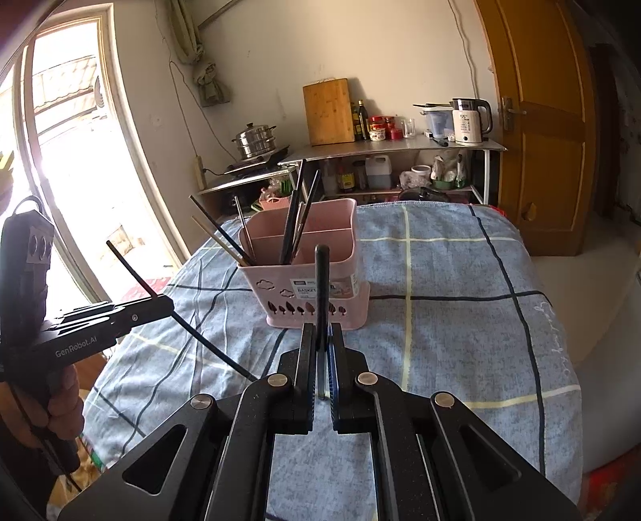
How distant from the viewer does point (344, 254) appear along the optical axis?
0.981 ft

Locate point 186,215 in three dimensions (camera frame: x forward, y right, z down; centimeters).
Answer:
(143.1, -86.8, -35.6)

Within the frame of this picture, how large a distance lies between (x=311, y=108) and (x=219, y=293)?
1451 mm

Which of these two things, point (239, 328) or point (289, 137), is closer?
point (239, 328)

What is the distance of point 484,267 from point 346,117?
1.378 meters

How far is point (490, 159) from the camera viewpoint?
100.2cm

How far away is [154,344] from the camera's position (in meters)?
0.368

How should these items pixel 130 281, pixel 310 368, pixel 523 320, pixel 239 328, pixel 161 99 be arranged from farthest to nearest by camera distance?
pixel 130 281 > pixel 161 99 > pixel 239 328 > pixel 523 320 > pixel 310 368

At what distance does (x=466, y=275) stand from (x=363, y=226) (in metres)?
0.249

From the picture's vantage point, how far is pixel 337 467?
0.178m

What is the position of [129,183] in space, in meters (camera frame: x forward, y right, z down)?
(1.189, -1.243, -0.560)

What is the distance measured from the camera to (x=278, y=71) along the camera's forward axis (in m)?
1.273

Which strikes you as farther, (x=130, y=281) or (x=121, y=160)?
(x=130, y=281)

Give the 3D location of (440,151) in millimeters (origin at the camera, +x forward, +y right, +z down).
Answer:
(1245, 735, -713)

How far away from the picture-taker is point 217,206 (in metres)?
1.649

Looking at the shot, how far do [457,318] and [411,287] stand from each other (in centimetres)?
8.6

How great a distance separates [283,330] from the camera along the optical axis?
344mm

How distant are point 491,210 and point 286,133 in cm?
152.4

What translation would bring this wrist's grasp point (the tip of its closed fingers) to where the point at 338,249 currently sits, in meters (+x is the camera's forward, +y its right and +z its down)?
(0.169, 0.022, -0.060)

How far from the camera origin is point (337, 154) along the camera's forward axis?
1164 millimetres

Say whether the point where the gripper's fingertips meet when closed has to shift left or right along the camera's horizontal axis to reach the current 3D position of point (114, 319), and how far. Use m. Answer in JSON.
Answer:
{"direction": "left", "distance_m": 0.146}

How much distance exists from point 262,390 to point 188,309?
1.411 ft

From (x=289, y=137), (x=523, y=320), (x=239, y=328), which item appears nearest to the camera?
(x=523, y=320)

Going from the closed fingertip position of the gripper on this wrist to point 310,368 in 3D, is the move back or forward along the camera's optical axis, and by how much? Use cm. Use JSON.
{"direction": "back", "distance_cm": 4.3}

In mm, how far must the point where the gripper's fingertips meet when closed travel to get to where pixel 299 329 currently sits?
217

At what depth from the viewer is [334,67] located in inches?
46.90

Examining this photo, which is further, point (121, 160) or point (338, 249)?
point (121, 160)
